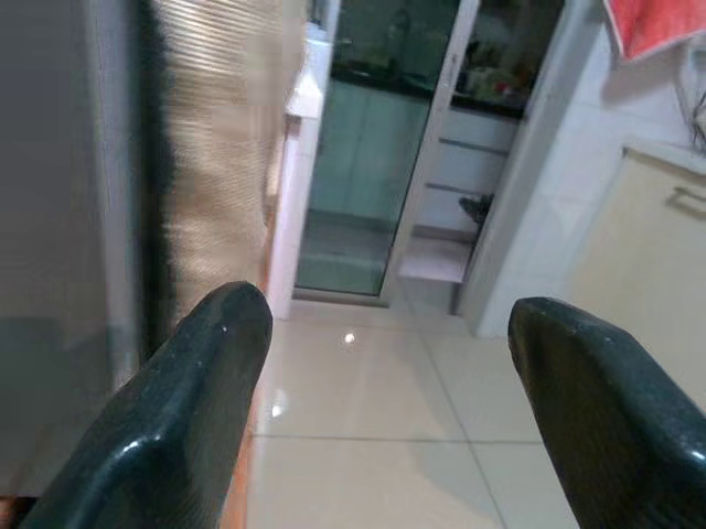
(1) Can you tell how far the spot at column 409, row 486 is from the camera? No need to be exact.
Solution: 96 cm
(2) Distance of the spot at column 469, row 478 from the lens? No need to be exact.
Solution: 100 cm
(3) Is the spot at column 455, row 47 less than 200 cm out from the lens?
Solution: yes
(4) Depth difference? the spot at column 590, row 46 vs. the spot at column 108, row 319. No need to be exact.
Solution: 97 cm
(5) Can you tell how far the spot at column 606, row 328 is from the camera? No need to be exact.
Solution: 8 cm
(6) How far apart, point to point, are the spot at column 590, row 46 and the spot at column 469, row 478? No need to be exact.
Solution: 110 cm
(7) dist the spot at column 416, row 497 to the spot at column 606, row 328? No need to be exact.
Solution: 100 cm
